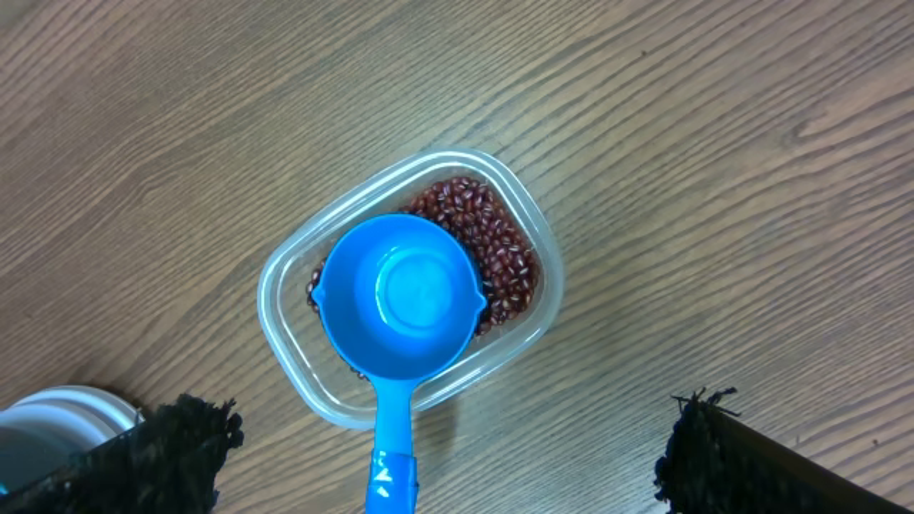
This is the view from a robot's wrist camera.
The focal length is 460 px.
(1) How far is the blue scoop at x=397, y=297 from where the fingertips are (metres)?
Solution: Around 0.180 metres, I'd say.
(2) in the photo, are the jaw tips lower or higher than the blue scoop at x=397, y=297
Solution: The jaw tips are lower in the photo.
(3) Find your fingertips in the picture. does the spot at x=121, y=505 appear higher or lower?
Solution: The spot at x=121, y=505 is lower in the picture.
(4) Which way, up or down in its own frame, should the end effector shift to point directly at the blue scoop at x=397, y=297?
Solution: The gripper should go down.
